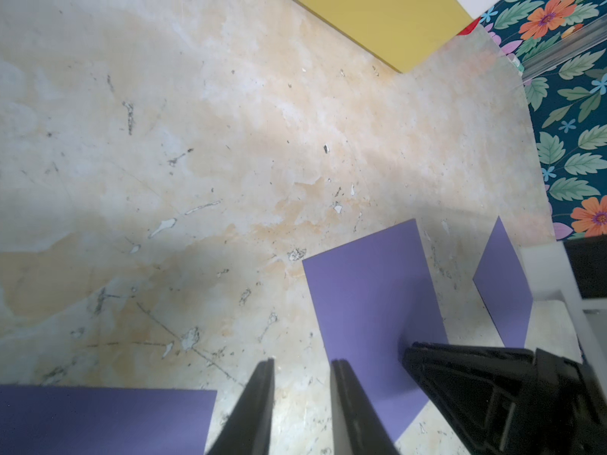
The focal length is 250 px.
What's the camera depth reading for the spot at pixel 115,250? Give it in cm.
Answer: 12.1cm
What's the spatial distance between the spot at pixel 14,380 and the spot at pixel 418,372? Give it in cm.
Answer: 22.7cm
distance from camera to the spot at pixel 14,380? Give it in cm.
Answer: 9.7cm
ok so the spot at pixel 172,50 and the spot at pixel 334,120, which one is further away from the camera in this shot
Answer: the spot at pixel 334,120
please estimate depth for the spot at pixel 387,171
Give it in cm.
Answer: 24.7cm
Which is further off, the spot at pixel 341,87 or the spot at pixel 418,372?
Answer: the spot at pixel 341,87
How distant is the spot at pixel 387,171 from the spot at pixel 115,250? Give it in cm.
Answer: 22.1cm
Quick check: how far is the spot at pixel 341,87 from the spot at pixel 334,120? Give it in cm.
Answer: 3.7cm
